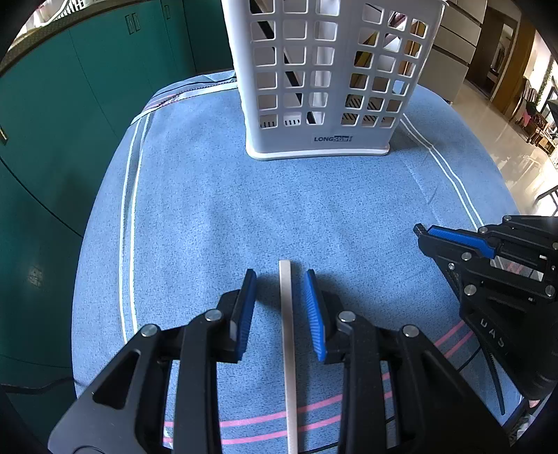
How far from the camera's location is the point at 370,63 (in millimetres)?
103

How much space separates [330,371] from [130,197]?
8.15 inches

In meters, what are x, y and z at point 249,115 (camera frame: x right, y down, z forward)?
(-0.022, -0.078, 0.142)

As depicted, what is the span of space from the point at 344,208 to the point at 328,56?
108 millimetres

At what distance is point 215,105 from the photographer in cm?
21.8

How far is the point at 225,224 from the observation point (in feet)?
0.489

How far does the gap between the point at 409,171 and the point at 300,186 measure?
0.112m

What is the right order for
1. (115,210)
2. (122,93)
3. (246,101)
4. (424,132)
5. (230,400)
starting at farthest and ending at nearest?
1. (122,93)
2. (424,132)
3. (115,210)
4. (246,101)
5. (230,400)

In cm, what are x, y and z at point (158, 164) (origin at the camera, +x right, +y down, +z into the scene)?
(-11.6, -5.6, 17.8)

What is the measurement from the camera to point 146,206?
15.5 cm

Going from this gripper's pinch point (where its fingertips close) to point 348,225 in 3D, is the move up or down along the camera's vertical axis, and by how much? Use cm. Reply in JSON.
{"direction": "up", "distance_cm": 3.3}

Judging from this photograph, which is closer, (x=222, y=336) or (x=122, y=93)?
(x=222, y=336)

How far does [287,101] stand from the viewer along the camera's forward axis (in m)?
0.133

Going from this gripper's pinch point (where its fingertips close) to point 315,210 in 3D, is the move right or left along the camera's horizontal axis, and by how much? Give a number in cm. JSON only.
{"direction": "right", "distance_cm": 2.6}

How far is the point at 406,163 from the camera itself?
0.589ft

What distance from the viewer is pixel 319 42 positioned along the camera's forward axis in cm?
9.0

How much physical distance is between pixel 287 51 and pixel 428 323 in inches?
7.79

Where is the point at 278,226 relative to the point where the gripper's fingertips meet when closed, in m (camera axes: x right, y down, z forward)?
(0.000, -0.032, 0.018)

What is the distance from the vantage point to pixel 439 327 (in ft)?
0.355

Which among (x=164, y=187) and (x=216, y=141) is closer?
(x=164, y=187)

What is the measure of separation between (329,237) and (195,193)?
0.108 metres

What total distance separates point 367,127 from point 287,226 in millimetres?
106

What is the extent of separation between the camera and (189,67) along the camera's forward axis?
1.137m

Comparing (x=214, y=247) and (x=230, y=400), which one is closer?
(x=230, y=400)

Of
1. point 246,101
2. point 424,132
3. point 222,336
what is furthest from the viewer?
point 424,132

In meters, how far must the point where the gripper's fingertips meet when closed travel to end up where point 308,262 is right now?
0.022

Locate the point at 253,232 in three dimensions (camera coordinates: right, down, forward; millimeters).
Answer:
(-18, 7, 146)
